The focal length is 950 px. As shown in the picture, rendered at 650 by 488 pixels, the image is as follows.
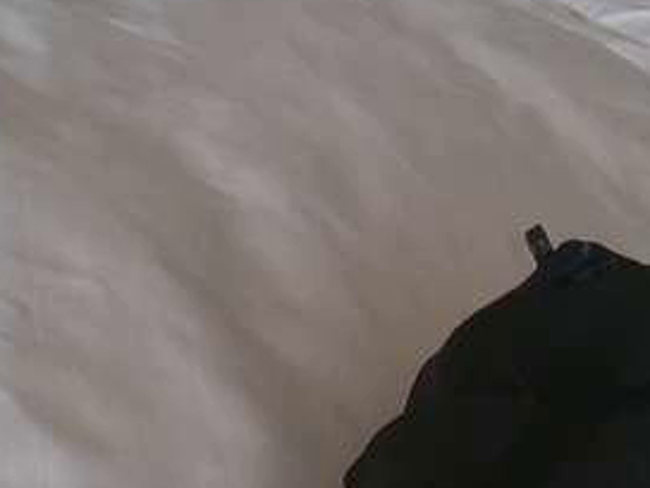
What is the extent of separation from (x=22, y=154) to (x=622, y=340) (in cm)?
22.7

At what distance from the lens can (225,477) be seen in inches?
9.68

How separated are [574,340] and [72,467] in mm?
143

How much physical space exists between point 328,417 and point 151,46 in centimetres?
33.3

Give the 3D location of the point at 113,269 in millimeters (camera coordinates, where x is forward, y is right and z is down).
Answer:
(306, -68, 9)

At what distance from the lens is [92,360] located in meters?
0.265

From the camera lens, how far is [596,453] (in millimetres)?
234

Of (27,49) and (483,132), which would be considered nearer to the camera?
(27,49)

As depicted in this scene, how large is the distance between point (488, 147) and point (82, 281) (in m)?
0.337

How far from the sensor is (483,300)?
0.389 metres

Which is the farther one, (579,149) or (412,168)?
(579,149)

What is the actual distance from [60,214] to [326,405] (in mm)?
114

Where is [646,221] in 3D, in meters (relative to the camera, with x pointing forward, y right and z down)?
(0.540, 0.185, -0.013)

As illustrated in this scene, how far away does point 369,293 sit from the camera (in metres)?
0.367

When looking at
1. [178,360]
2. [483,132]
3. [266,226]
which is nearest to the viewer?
[178,360]

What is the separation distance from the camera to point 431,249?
41.8 centimetres

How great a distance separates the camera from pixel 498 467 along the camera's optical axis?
8.87 inches

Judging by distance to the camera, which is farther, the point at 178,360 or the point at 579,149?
the point at 579,149

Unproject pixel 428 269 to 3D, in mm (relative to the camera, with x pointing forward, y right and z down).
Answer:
(401, 44, 11)

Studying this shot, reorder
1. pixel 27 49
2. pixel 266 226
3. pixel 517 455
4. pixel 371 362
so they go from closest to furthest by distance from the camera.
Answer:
pixel 517 455 → pixel 371 362 → pixel 266 226 → pixel 27 49

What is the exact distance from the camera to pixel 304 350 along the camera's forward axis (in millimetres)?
313

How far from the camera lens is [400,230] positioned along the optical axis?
425 millimetres

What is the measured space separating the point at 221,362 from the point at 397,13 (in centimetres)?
63.5
